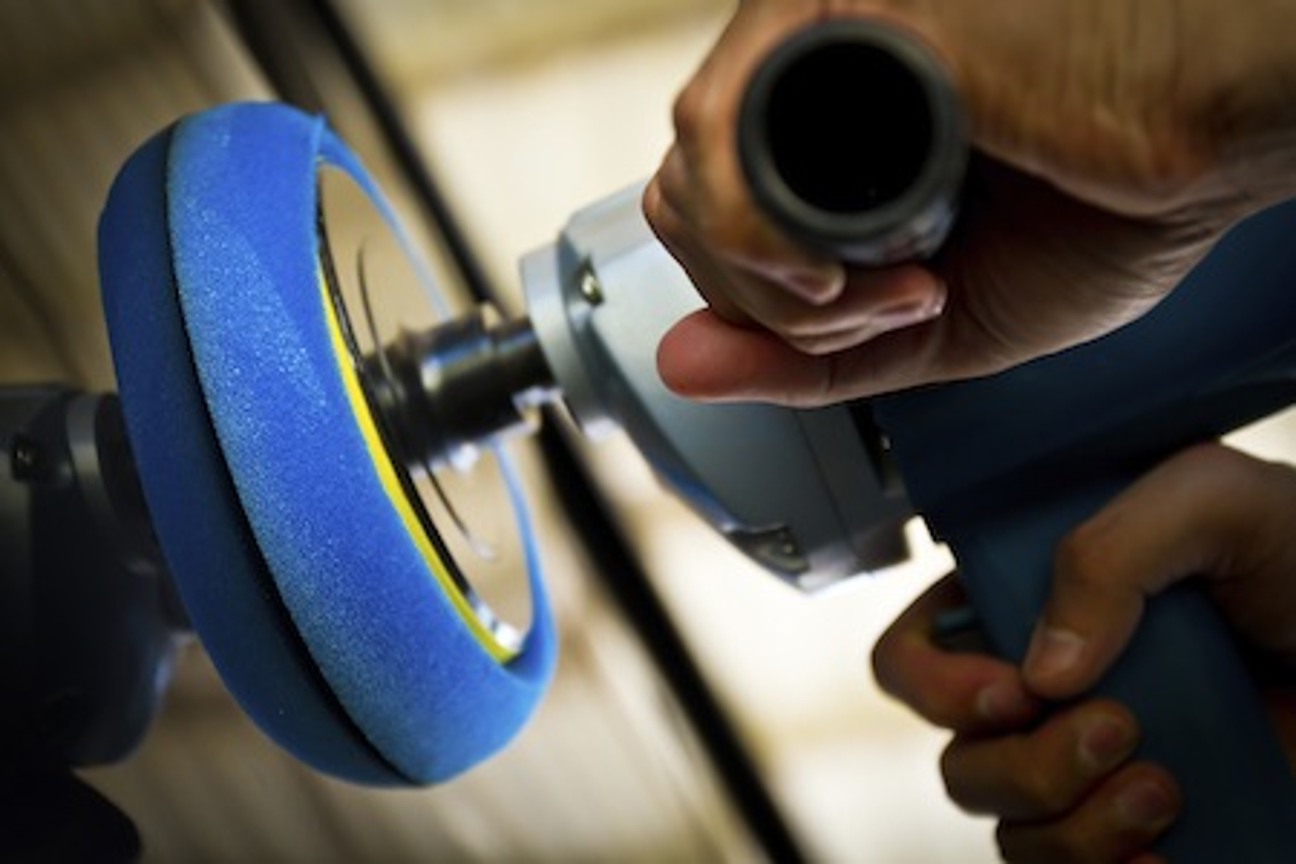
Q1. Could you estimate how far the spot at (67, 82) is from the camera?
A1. approx. 56.0 cm

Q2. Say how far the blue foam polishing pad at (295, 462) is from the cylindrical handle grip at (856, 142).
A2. approx. 13.1 cm

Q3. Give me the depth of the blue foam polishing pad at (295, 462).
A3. approx. 40.8 cm

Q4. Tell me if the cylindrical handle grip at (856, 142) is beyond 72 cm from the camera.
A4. no

